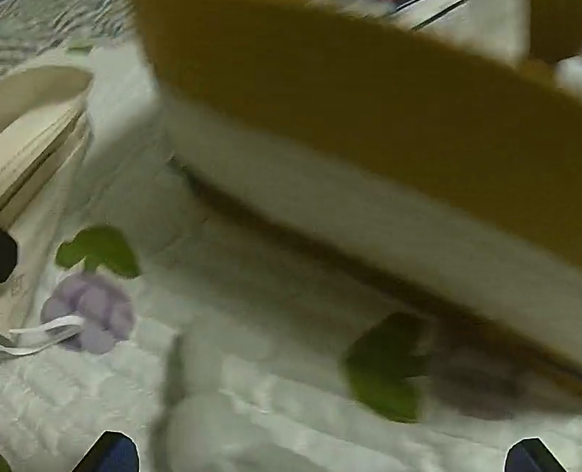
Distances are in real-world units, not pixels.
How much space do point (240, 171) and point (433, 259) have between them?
2.85 inches

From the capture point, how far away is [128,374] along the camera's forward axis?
0.512 feet

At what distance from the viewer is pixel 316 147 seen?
12.5 centimetres

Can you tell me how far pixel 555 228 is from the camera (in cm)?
9.5

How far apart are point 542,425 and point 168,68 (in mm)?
183

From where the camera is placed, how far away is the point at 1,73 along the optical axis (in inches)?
12.08

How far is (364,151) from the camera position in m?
0.116

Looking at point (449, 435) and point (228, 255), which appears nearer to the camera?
point (449, 435)

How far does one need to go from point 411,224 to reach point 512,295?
3.8 cm

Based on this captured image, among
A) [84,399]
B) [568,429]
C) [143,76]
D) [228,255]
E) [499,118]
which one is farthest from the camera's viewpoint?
[143,76]

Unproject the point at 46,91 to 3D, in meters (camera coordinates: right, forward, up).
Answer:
(-0.071, 0.111, 0.045)

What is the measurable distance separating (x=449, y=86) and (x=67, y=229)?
0.195m

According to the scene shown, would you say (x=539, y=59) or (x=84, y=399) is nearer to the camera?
(x=84, y=399)

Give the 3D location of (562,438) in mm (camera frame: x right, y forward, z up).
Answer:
(100, 128, -71)

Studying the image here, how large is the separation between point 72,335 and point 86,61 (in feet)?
0.785

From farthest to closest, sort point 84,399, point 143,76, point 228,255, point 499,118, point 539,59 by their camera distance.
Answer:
point 143,76 > point 539,59 > point 228,255 > point 84,399 > point 499,118

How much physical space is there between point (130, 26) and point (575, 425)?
459 millimetres

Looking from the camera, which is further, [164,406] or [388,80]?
[164,406]

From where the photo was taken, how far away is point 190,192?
0.211m

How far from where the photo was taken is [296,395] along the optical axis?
0.146m

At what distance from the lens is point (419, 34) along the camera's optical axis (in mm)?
85

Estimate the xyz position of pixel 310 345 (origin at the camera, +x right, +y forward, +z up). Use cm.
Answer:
(0.7, 16.0, -4.0)

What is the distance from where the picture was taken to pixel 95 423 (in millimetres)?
142
